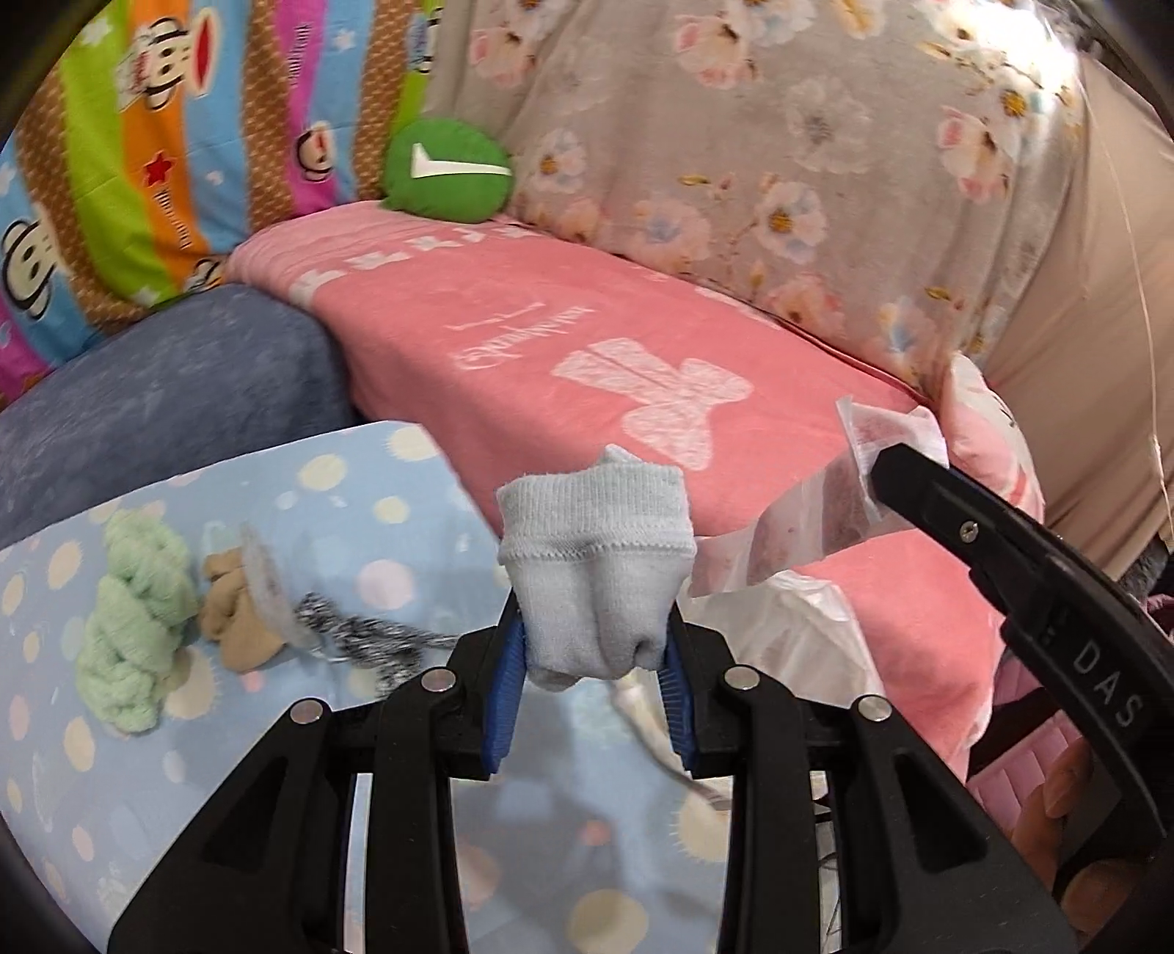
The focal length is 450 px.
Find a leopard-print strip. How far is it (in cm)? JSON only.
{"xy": [367, 635], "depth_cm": 26.8}
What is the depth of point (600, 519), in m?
0.101
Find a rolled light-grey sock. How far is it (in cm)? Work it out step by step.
Pixel: (596, 566)
Endpoints: (579, 470), (629, 671)
Apparent size = √((629 - 579)² + (671 - 470)²) = 207 px
Physical size ≈ 4.8 cm
Depth = focal length · physical size / apparent size = 450 · 4.8 / 207 = 10.4 cm
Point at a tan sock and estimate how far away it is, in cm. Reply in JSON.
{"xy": [232, 610], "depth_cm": 23.5}
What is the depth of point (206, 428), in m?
0.461
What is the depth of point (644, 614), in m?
0.094
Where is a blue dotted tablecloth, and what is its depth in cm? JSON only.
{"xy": [353, 514], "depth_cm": 36.2}
